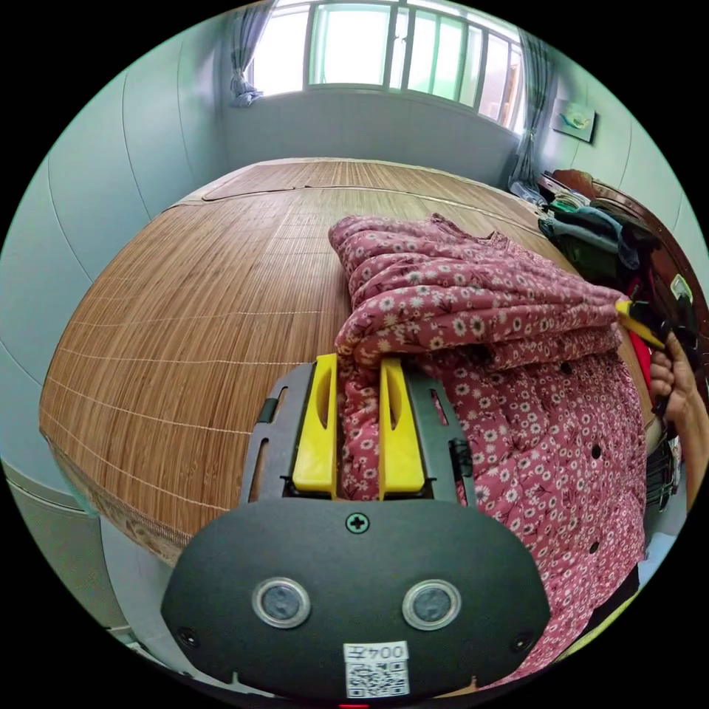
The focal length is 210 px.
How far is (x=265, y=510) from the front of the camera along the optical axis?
4.6cm

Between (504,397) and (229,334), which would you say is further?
(229,334)

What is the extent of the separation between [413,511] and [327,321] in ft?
0.76

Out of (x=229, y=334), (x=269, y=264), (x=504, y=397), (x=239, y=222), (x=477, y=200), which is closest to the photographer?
(x=504, y=397)

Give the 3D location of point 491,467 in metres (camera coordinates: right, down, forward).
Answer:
(0.114, 0.088, 0.141)

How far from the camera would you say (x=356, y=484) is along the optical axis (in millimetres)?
134

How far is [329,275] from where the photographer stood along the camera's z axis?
11.90 inches

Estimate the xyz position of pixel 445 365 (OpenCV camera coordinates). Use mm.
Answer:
(83, 4, 185)

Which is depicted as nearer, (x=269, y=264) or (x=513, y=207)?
(x=269, y=264)

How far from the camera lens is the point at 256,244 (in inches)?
13.85

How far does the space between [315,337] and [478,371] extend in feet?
0.59

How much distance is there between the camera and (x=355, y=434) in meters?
0.15

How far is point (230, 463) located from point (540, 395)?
337 millimetres

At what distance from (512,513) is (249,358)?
308 mm

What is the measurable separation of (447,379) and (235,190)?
100.5 cm

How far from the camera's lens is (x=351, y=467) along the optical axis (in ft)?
0.46

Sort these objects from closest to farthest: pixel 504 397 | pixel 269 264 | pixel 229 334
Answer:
pixel 504 397 < pixel 229 334 < pixel 269 264

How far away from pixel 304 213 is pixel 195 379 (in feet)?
1.50

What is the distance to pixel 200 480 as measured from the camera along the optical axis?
15.0 cm

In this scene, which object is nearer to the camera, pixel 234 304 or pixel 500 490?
pixel 500 490

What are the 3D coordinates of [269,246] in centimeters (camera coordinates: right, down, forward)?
(-16.8, -22.4, 34.8)

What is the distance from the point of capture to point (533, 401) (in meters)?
0.17

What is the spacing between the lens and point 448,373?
183 millimetres
